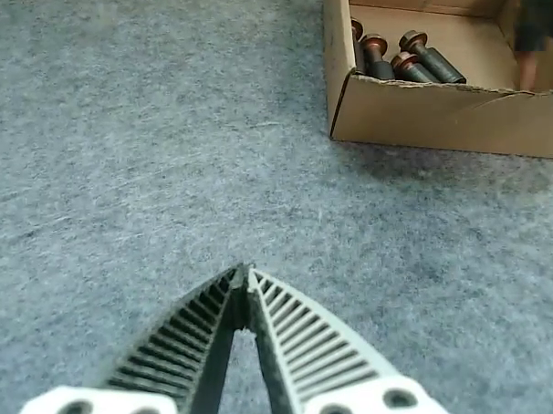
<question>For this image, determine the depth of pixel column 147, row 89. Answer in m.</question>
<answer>0.266 m.</answer>
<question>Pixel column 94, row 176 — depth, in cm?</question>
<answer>22.5 cm.</answer>
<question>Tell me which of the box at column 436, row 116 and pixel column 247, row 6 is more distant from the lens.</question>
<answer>Pixel column 247, row 6.</answer>
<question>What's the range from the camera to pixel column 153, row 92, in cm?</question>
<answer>26.5 cm.</answer>
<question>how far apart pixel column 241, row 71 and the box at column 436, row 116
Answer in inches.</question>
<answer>5.2 in.</answer>
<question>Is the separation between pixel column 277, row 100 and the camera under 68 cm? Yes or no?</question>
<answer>Yes.</answer>
